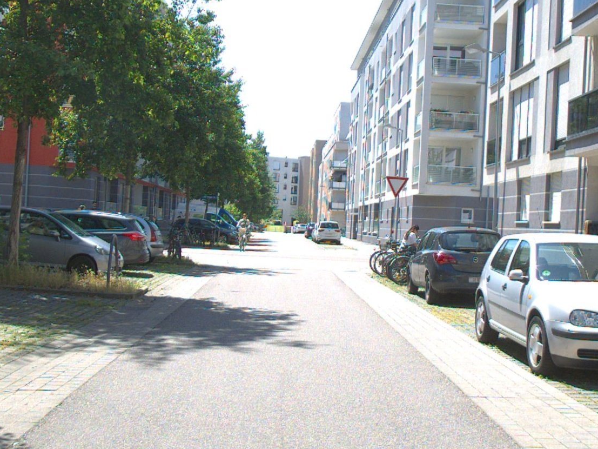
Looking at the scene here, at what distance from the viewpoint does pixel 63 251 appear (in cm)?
1913

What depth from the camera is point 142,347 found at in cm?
1026

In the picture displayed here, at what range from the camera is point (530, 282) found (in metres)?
9.72

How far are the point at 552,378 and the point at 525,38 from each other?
21347mm

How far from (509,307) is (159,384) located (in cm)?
466

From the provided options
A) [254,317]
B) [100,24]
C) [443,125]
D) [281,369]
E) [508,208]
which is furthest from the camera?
[443,125]

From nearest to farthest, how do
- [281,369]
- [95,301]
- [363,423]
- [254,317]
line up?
[363,423]
[281,369]
[254,317]
[95,301]

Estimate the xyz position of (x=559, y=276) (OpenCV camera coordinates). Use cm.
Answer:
(328, 62, 1094)

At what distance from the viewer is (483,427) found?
6548mm

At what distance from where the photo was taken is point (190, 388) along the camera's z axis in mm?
7785

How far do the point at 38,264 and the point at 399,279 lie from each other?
29.1ft

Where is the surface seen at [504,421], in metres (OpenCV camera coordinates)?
(1.58, 1.44, 6.67)

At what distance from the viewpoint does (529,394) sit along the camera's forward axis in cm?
792

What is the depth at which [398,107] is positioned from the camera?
57.3 metres

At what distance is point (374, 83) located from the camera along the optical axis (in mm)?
73501

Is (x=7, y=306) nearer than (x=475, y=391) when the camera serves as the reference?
No

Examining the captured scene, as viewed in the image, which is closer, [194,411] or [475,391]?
[194,411]

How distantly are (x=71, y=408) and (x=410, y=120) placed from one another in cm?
4607

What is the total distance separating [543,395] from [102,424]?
3.93 m

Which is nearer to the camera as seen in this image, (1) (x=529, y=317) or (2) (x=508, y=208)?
(1) (x=529, y=317)

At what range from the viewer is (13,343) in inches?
395

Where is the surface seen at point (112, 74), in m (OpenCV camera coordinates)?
(-3.74, -2.85, 17.51)

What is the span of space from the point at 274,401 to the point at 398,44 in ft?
176
